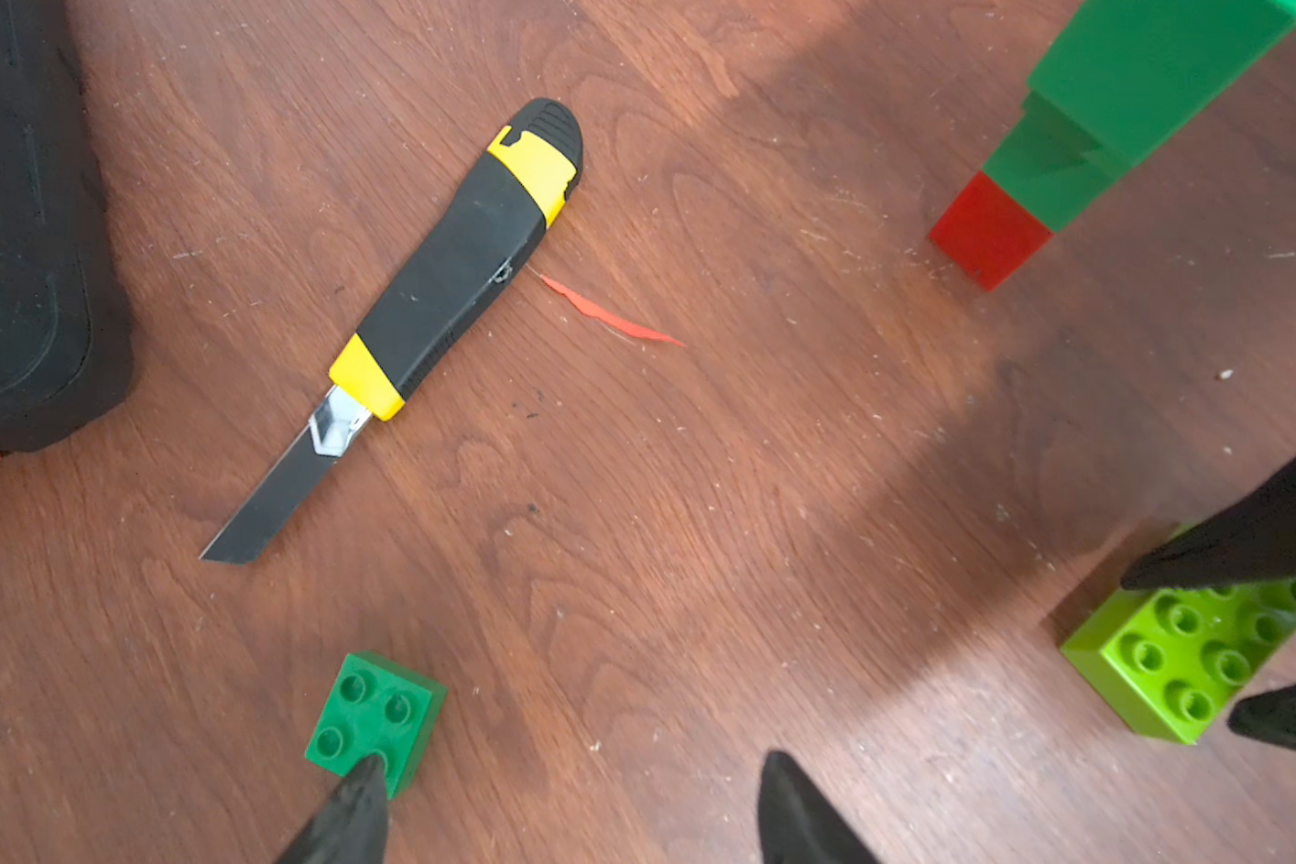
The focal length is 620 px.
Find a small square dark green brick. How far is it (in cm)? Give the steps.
Pixel: (375, 721)
Edge pixels: (327, 701), (426, 744)
Size in the image = sqrt((426 - 327)^2 + (744 - 701)^2) = 108 px
Actual size ≈ 3.4 cm
Distance from the camera = focal length * actual size / size in the image = 620 * 3.4 / 108 = 19.5 cm
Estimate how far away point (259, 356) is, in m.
0.251
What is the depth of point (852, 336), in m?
0.239
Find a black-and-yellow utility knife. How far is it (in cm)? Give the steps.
Pixel: (455, 277)
Edge pixels: (252, 561), (571, 113)
Size in the image = sqrt((571 - 252)^2 + (561 - 113)^2) = 550 px
Actual size ≈ 20.6 cm
Distance from the camera = focal length * actual size / size in the image = 620 * 20.6 / 550 = 23.2 cm
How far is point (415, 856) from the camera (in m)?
0.201
